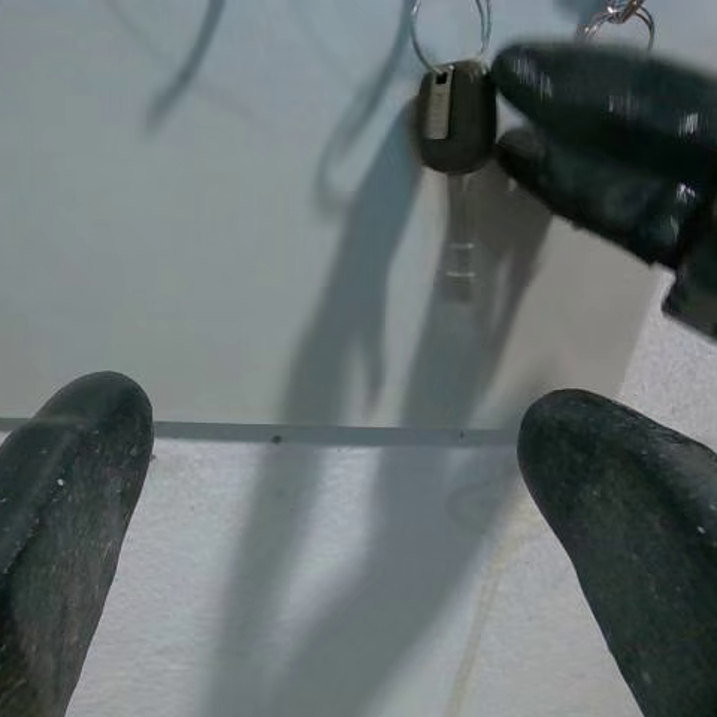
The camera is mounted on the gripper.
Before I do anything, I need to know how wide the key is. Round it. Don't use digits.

One inch

